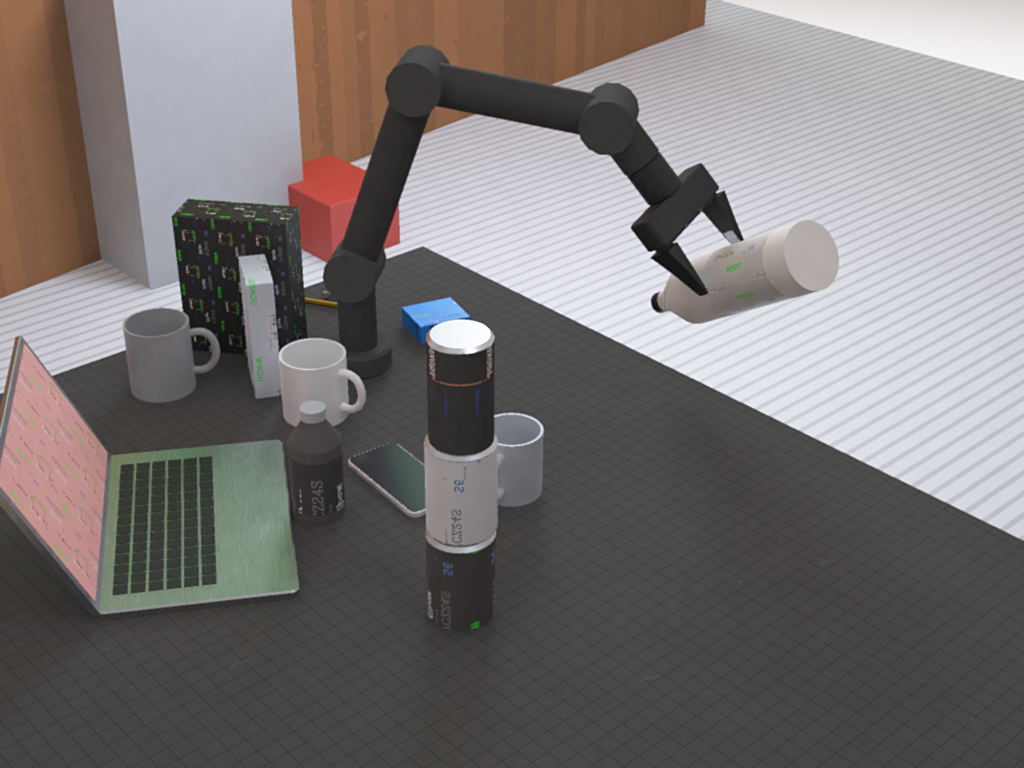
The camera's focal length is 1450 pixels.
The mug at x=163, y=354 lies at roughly 1.92 metres from the camera.
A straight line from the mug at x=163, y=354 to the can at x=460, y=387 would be 0.67 metres long.
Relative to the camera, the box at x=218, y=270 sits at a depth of 2.01 metres.
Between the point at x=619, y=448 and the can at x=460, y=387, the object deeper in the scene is the point at x=619, y=448.
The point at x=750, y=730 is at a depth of 1.41 metres.
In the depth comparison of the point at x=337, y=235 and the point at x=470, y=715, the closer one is the point at x=470, y=715.
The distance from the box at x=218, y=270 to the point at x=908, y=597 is 1.02 metres.
